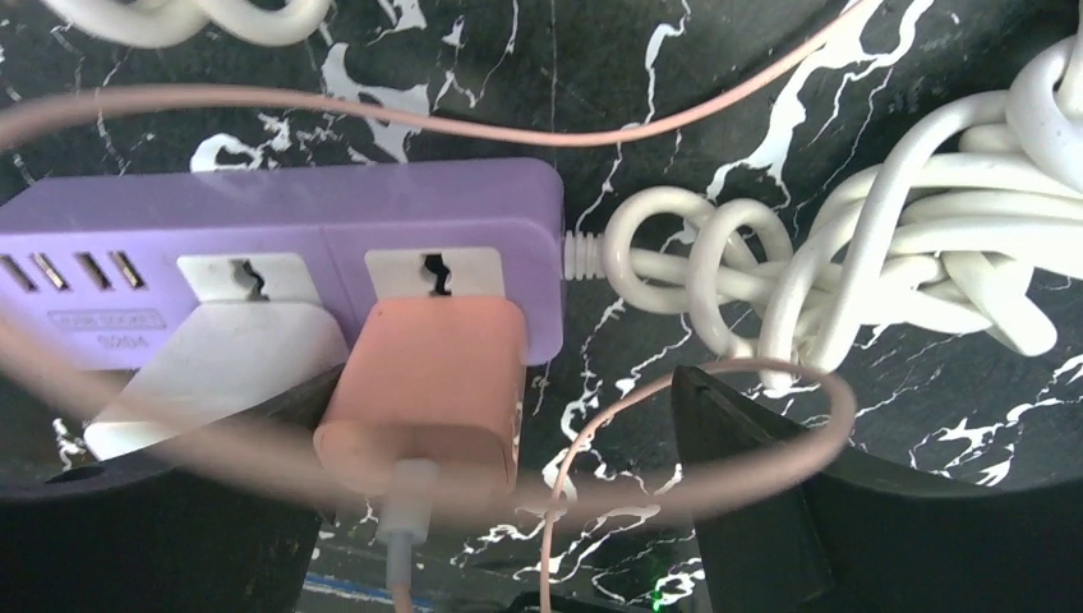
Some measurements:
- Does the brownish-pink charger plug surpass 3 inches in width?
- Nope
- If you measured from the camera, would the purple power strip or the brownish-pink charger plug be closer?
- The brownish-pink charger plug is in front.
- How far off is the purple power strip seen at (100,229) from the brownish-pink charger plug seen at (427,401)? No need to be exact.
- About 4 inches apart.
